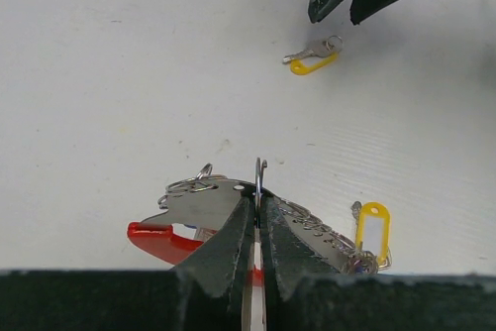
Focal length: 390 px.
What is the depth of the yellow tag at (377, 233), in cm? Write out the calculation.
Actual span ≈ 2.4 cm
Opposite edges: (356, 232), (390, 234)
Span in pixels = √((390 − 356)² + (234 − 232)²) = 34 px
Distance = focal length × actual span / span in pixels = 390 × 2.4 / 34 = 27.5 cm
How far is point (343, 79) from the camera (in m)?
0.357
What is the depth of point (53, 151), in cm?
33.3
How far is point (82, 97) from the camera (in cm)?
36.4
